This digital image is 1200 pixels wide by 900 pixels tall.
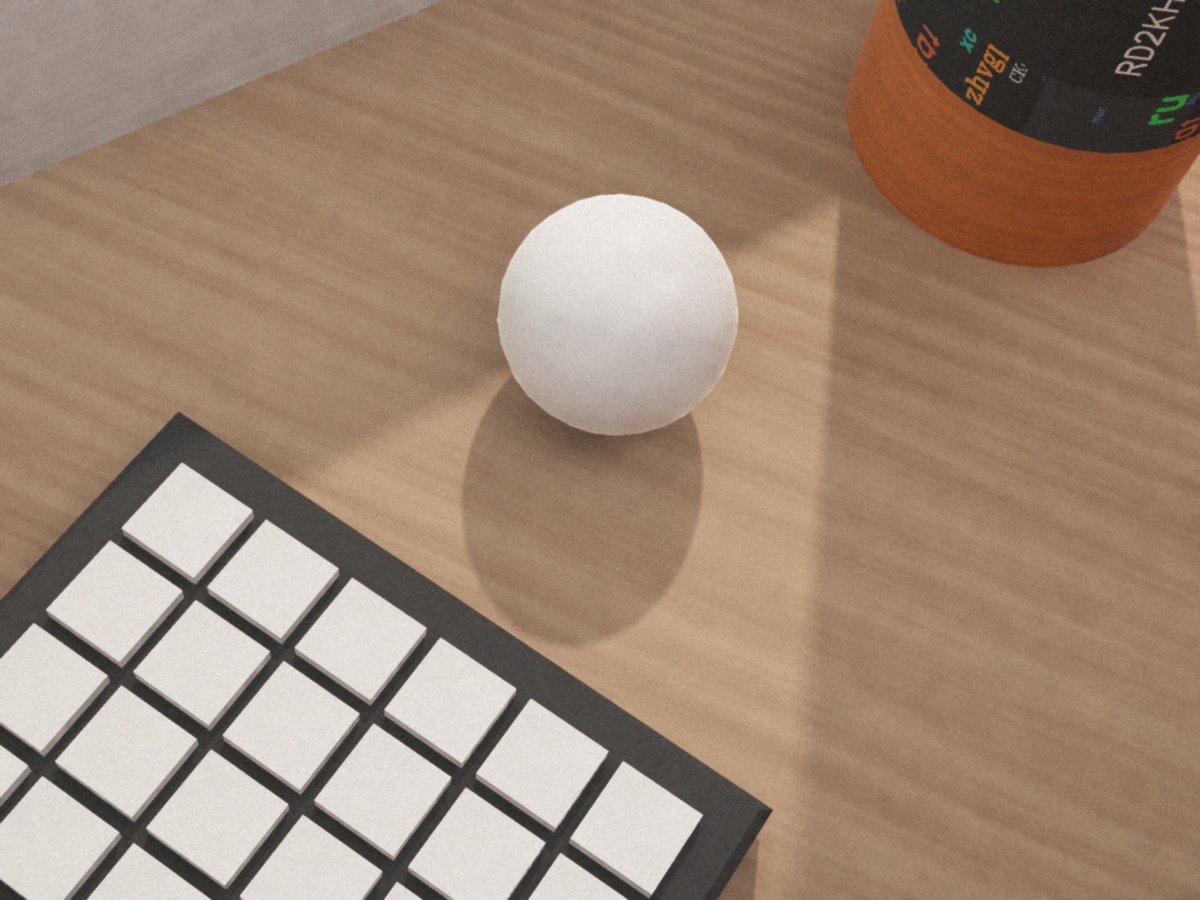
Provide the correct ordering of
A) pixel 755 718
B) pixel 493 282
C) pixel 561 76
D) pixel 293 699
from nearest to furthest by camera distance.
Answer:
pixel 293 699 < pixel 755 718 < pixel 493 282 < pixel 561 76

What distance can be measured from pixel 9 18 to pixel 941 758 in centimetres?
21.9

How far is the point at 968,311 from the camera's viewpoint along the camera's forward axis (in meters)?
0.354

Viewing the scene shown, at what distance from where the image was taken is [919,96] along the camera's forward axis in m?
0.338

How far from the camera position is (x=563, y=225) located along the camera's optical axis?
303mm

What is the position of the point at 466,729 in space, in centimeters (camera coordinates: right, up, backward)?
(-2.3, -4.7, -28.2)

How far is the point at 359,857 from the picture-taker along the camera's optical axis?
270 mm

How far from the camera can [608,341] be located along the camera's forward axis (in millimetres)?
295

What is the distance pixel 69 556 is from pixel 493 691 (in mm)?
78

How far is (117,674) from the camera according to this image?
11.14 inches

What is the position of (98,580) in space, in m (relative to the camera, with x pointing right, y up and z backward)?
(-0.086, -0.022, -0.287)

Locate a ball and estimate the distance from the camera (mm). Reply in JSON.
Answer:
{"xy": [617, 315], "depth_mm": 294}

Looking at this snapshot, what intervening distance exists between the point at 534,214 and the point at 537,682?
110mm

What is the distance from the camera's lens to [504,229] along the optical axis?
0.351 metres

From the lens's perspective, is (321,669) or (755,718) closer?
(321,669)

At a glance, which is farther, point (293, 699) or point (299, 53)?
point (299, 53)

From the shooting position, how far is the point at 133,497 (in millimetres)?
298

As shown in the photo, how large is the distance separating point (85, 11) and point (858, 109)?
0.532ft
